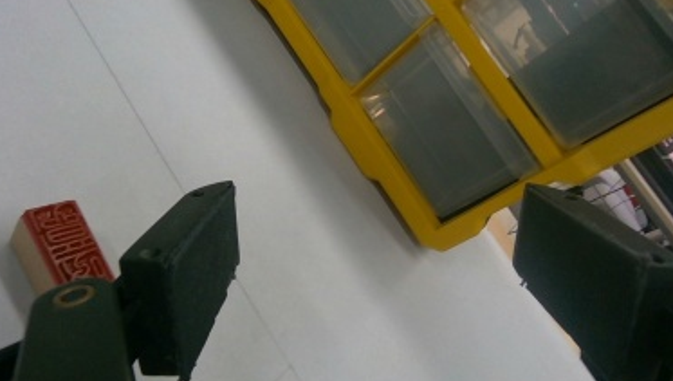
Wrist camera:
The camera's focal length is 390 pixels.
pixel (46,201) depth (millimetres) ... 151
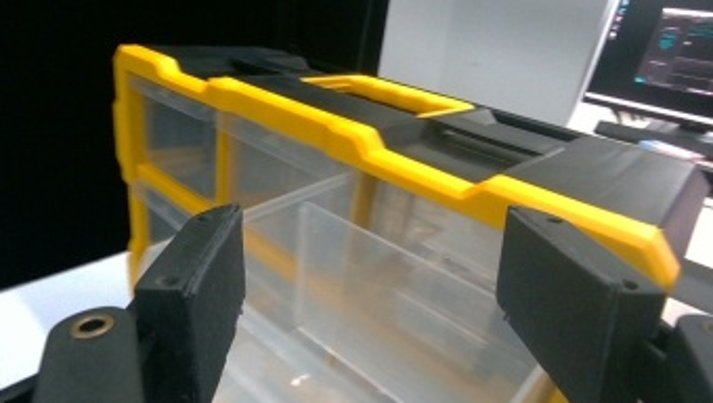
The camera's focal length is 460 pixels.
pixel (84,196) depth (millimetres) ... 1160
